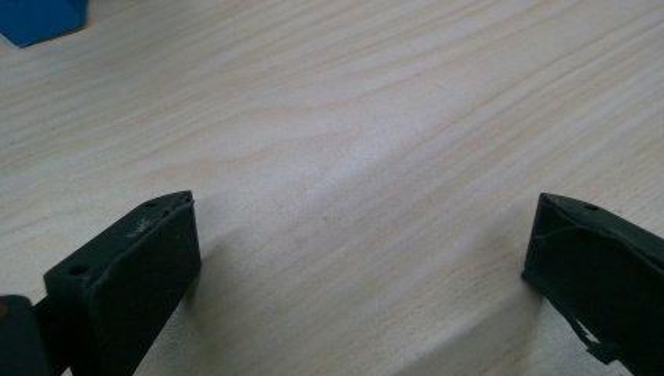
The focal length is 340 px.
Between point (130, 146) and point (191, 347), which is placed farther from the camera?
point (130, 146)

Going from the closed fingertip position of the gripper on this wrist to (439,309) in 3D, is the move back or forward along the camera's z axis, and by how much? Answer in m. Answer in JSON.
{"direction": "back", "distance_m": 0.022}

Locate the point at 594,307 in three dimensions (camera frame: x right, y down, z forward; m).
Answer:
(0.054, 0.025, 0.069)

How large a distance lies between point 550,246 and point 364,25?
0.359 ft

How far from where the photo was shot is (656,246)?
0.205ft

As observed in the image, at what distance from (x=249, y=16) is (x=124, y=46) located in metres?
0.052

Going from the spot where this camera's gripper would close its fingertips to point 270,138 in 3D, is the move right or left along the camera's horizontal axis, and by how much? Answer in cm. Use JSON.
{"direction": "left", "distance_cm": 3.1}

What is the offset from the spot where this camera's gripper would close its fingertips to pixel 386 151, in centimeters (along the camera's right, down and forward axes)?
(0.9, -2.0, 0.1)

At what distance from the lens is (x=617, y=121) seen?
4.67 inches

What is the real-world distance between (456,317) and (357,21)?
0.391ft

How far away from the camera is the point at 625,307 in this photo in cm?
6.3

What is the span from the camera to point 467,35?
5.46 inches

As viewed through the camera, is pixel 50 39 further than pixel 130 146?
Yes

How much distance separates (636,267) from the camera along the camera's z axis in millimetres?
61

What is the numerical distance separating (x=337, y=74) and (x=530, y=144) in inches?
2.86

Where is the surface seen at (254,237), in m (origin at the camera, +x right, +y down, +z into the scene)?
(-0.023, 0.015, 0.101)

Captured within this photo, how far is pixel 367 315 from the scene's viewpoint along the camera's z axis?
91 mm

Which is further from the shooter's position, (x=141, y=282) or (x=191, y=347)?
(x=191, y=347)

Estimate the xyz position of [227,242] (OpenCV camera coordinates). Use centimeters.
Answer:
(-3.1, 1.6, 10.1)

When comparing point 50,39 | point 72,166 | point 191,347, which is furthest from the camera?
point 50,39

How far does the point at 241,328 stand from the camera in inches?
3.54

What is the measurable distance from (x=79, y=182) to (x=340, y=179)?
8.5cm

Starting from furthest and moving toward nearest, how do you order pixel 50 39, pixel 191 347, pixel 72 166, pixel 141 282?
pixel 50 39 > pixel 72 166 > pixel 191 347 > pixel 141 282

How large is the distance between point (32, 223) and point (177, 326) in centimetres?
5.9

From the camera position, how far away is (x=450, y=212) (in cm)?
10.4

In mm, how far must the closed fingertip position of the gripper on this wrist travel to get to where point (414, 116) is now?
39

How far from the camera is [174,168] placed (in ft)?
0.367
